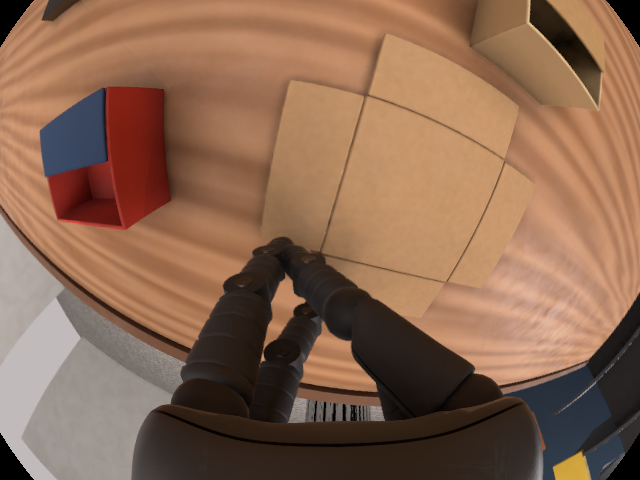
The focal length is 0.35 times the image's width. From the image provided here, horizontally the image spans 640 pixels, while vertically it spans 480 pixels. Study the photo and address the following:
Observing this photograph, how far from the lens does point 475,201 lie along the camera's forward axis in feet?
0.435

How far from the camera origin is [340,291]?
0.074 metres

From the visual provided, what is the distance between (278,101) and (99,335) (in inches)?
183.67

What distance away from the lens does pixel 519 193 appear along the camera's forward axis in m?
0.125

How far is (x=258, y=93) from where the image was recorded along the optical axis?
0.116m

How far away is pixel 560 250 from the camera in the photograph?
0.149 metres

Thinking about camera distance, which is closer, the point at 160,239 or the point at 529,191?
the point at 529,191

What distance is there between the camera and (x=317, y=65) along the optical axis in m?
0.106

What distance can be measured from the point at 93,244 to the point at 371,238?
1.082 feet

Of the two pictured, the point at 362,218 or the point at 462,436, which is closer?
the point at 462,436

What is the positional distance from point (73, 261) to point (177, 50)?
0.369 m

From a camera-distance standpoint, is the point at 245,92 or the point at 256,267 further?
the point at 245,92

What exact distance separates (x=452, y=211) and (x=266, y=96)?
0.145m

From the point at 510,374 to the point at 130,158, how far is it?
0.631 m

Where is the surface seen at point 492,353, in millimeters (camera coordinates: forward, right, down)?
(234, 256, 168)

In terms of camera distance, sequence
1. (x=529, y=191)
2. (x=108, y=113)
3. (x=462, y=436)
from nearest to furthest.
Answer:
(x=462, y=436), (x=108, y=113), (x=529, y=191)

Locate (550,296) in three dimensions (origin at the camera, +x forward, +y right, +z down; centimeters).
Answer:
(18.1, 31.0, 7.6)

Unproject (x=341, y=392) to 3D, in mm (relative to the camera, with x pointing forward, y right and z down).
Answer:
(269, 31, 218)

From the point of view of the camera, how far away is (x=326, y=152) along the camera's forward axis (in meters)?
0.127

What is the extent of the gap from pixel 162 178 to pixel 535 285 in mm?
385

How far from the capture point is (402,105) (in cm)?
10.9

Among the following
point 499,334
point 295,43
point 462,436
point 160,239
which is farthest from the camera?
point 499,334

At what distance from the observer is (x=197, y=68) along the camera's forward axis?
0.105 metres
